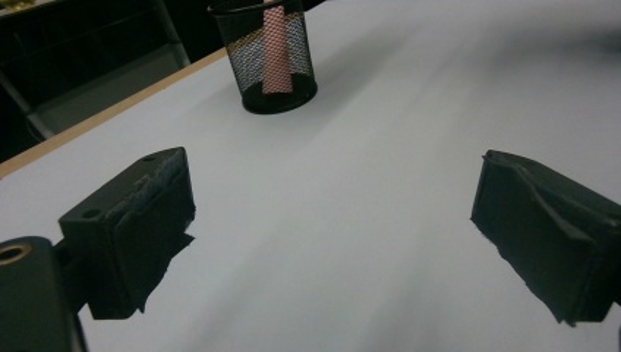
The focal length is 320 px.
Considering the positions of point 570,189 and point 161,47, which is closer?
point 570,189

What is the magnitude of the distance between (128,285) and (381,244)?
13.8 centimetres

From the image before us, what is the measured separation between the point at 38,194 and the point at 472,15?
1.816 ft

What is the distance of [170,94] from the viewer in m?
0.416

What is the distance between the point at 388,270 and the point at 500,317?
53 mm

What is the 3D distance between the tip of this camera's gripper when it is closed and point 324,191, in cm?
11.3

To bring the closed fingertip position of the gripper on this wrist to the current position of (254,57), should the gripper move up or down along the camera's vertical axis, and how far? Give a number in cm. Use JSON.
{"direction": "up", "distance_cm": 11.0}

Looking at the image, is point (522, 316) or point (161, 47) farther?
point (161, 47)

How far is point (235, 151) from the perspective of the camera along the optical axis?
28.2 cm

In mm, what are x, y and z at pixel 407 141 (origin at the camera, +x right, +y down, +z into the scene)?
(77, -27, 252)

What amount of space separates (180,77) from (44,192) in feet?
0.966

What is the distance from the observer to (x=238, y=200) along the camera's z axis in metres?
0.233

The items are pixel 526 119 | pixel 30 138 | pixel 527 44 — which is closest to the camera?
pixel 526 119

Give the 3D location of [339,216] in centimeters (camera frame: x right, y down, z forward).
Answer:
(1.8, 2.6, 20.4)

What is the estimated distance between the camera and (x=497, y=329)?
137mm

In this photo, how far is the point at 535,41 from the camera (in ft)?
1.139

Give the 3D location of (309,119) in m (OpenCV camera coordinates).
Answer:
(-0.001, -0.054, 0.303)

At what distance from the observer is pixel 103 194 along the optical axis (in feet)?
0.240

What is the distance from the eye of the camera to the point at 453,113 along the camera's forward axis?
0.887 feet

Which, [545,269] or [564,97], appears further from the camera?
[564,97]

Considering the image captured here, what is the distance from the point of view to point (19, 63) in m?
1.286

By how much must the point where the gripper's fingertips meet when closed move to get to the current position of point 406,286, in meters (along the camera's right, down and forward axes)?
(0.038, 0.054, 0.048)

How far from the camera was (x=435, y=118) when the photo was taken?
27.0 cm

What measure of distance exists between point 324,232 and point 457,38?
1.077ft

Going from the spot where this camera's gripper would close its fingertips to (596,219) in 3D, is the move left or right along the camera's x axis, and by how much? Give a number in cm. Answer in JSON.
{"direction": "right", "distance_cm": 4.3}

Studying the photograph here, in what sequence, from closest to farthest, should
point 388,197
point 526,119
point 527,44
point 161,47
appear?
point 388,197
point 526,119
point 527,44
point 161,47

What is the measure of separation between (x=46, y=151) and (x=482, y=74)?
0.512 meters
